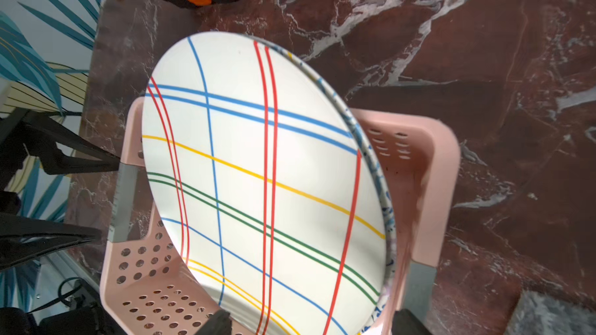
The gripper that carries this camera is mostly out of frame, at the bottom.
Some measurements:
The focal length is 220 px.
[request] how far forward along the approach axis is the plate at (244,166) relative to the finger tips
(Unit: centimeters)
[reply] 9.3 cm
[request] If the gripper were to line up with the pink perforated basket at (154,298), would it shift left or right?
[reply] Left
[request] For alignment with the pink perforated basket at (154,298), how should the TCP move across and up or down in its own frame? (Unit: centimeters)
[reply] 18.4 cm to the left, 13.0 cm down
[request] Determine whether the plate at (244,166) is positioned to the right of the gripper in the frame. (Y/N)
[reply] N
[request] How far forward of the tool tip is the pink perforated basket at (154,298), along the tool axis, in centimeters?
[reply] 11.7 cm
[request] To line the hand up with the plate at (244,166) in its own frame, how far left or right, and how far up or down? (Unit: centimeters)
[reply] 5.0 cm to the left, 3.1 cm up
